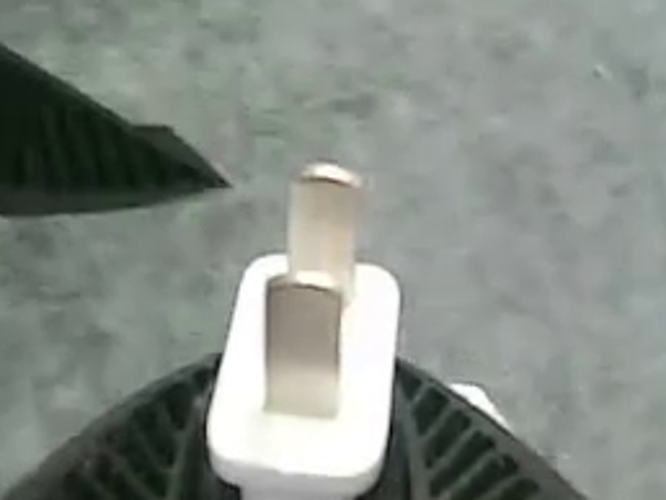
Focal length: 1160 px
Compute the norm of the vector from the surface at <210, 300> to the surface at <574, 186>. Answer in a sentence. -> Measured in 3D, the distance from the surface at <210, 300> to the surface at <574, 186> is 0.11 m.
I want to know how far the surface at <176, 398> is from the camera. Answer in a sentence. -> The distance from the camera to the surface at <176, 398> is 0.12 m.
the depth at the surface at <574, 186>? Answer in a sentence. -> The z-distance from the camera to the surface at <574, 186> is 0.32 m.
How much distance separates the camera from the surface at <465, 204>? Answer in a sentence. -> The surface at <465, 204> has a depth from the camera of 0.30 m.
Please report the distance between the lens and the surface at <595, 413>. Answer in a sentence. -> Measured from the camera, the surface at <595, 413> is 0.31 m away.
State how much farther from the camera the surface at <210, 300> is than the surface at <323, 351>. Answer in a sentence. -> The front-to-back separation from the surface at <323, 351> back to the surface at <210, 300> is 0.16 m.
